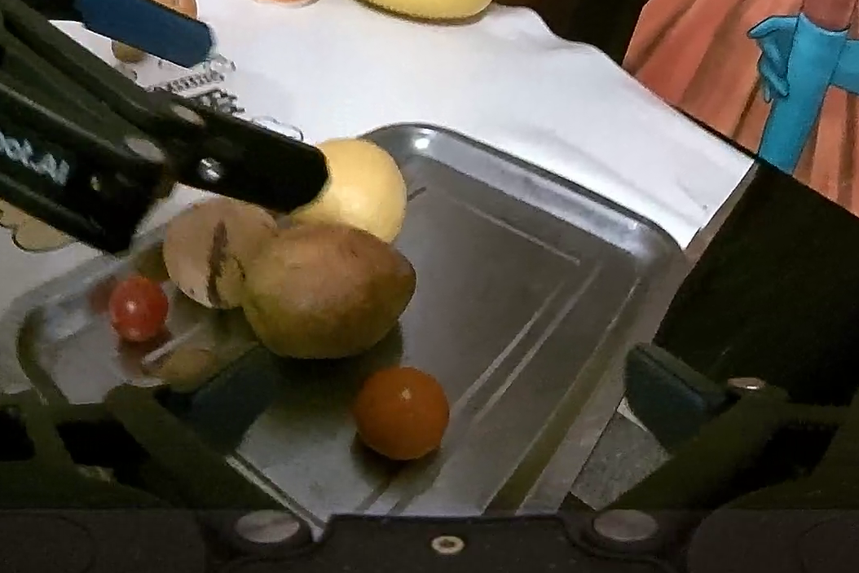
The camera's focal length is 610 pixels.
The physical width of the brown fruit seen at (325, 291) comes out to 0.064 m.
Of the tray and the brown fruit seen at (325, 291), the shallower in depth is the brown fruit.
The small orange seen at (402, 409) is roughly 0.031 m across.
